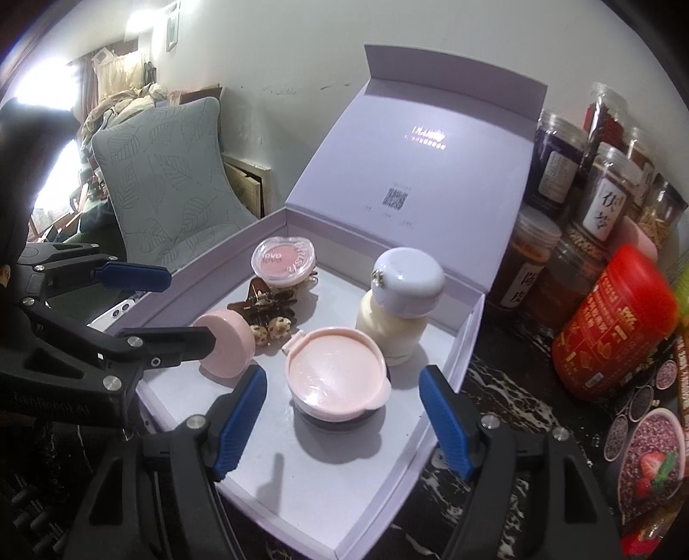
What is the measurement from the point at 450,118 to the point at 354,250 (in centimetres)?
18.9

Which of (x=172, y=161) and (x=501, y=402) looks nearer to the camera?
(x=501, y=402)

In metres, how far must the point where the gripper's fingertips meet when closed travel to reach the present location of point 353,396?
0.02

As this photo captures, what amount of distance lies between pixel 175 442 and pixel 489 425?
0.10 metres

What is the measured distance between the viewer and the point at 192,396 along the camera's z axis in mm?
175

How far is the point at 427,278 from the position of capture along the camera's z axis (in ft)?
0.54

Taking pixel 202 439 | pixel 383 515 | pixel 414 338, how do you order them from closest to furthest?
pixel 202 439 < pixel 383 515 < pixel 414 338

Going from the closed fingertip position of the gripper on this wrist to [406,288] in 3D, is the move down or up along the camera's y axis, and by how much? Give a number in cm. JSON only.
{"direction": "up", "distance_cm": 4.2}

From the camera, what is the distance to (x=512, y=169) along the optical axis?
0.652 ft

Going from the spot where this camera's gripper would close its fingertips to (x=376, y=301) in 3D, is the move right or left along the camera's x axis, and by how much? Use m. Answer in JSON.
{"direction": "right", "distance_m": 0.022}

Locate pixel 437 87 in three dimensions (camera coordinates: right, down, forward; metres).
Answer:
(0.118, -0.261, 0.234)

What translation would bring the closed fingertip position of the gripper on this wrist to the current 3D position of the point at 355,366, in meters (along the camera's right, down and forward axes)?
(0.007, 0.004, 0.026)

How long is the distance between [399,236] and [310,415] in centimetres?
16.6

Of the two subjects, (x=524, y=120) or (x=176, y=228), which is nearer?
(x=524, y=120)

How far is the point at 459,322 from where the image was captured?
0.765 feet

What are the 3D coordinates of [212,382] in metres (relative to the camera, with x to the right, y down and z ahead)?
(-0.104, 0.068, 0.186)

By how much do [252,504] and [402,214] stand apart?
261 mm

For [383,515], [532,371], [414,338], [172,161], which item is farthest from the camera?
[172,161]

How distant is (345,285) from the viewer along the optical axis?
0.28m

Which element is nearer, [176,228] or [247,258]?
[247,258]

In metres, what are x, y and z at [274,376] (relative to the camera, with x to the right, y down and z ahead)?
(-0.053, 0.062, 0.198)

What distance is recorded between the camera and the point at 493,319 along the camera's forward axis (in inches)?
10.41

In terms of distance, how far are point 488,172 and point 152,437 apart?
11.95 inches

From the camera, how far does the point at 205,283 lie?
224mm

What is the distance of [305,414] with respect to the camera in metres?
0.15

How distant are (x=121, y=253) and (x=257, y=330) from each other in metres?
0.76

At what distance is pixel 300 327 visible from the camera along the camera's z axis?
0.23 metres
